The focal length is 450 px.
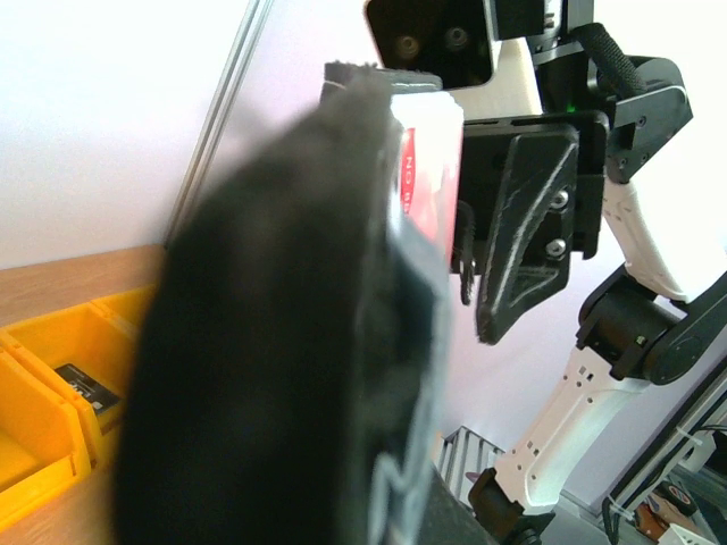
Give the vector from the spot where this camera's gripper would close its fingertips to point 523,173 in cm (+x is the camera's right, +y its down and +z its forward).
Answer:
(5.6, -6.7, 5.9)

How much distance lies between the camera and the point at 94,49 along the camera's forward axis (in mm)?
612

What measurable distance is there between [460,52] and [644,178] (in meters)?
0.206

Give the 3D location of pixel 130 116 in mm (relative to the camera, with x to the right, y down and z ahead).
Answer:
(-376, -250, 722)

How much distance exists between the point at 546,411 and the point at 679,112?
0.334m

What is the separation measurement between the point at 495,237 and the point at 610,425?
79.5cm

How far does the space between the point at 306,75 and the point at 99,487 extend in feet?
2.368

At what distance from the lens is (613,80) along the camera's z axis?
9.51 inches

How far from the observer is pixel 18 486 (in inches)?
14.62

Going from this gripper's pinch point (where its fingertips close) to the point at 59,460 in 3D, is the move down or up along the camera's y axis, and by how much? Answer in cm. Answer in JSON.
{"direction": "down", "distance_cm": 14.2}

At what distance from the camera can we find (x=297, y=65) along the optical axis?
835 millimetres

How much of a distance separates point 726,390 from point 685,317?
1.430 feet

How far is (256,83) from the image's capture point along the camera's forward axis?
86.5cm

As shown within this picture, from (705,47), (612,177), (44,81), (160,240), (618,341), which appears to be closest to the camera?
(612,177)

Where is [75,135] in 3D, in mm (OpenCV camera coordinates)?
(-422, -198, 653)

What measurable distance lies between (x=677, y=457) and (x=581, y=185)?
2.561 ft

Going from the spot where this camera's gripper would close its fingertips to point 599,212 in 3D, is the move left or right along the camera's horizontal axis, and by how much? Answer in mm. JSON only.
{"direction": "right", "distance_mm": 102}

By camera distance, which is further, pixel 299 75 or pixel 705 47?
pixel 299 75

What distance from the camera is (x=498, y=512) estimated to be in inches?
19.80

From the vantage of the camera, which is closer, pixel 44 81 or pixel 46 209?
pixel 44 81

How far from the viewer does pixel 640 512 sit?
846 millimetres

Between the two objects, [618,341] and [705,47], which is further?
[705,47]

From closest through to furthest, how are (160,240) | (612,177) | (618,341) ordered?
(612,177) < (618,341) < (160,240)

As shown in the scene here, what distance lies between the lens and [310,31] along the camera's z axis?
0.815 m

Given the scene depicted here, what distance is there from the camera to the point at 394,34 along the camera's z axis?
0.162 meters

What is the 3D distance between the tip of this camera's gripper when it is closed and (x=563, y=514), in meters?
0.857

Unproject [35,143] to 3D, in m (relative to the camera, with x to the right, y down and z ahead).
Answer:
(-0.448, -0.174, 0.608)
